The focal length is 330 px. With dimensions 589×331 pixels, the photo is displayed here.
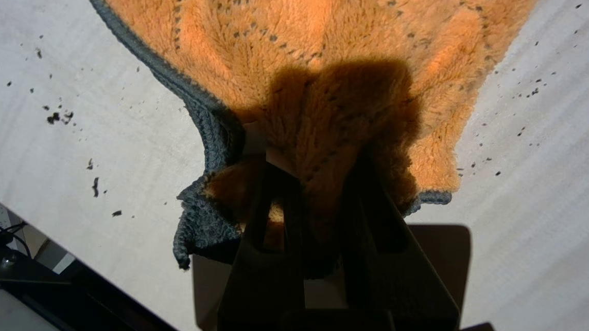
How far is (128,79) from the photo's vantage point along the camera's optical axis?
12.9 centimetres

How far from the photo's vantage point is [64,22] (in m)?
0.127

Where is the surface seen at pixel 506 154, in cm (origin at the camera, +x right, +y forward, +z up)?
(7.9, 12.3, 0.4)

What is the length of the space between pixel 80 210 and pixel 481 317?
175 mm

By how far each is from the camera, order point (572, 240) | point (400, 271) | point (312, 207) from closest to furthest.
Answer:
point (400, 271), point (312, 207), point (572, 240)

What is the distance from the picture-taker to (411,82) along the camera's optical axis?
0.337ft

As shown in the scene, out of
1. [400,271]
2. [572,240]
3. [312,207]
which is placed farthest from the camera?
[572,240]

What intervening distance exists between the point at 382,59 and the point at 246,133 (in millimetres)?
49

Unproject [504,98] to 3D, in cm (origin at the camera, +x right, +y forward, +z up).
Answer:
(7.6, 12.0, 2.4)

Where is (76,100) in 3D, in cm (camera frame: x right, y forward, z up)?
(-8.8, 13.2, 2.6)

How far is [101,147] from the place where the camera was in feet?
0.441

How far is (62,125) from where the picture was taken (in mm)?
134

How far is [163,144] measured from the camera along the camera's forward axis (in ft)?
0.434

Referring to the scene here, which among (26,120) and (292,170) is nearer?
(292,170)

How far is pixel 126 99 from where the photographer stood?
130 mm

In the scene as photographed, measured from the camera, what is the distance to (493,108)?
121mm

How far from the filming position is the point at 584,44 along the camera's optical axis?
0.115m

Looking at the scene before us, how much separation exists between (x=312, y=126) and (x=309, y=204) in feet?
0.077

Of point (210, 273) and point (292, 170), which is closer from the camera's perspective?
point (292, 170)

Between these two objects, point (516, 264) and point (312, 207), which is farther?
point (516, 264)

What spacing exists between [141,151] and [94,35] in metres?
0.048

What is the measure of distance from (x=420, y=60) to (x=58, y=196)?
152mm

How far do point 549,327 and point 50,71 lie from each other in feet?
0.741
